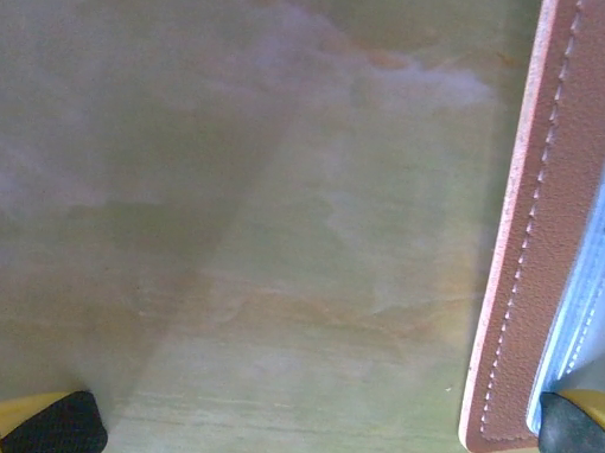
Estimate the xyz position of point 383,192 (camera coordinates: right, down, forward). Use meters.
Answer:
(0.013, -0.005, 0.075)

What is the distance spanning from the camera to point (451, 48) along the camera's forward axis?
0.07 m

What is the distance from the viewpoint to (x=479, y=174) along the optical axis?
0.07 meters

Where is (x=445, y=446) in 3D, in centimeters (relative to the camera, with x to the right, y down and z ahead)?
(3.2, 4.9, 10.1)

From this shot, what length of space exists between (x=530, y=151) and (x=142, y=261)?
6.5 cm

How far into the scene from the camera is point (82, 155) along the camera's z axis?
0.07 metres

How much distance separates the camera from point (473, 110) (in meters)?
0.07

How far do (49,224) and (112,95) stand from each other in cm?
2.4

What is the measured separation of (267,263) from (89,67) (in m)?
0.04

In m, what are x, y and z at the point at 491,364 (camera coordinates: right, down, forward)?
(0.037, 0.027, 0.090)

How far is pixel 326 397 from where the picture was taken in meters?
0.09

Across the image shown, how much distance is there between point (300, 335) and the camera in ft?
0.28

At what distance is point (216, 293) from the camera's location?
0.267ft

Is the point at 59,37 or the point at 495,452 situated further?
the point at 495,452

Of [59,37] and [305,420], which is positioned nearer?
[59,37]

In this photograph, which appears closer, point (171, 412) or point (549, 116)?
point (549, 116)

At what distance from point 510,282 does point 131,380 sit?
7.3 cm

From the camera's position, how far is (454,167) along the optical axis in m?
0.07

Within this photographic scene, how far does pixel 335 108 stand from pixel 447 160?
2.0cm

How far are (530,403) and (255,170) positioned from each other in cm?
7.4

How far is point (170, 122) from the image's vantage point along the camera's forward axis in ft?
0.23
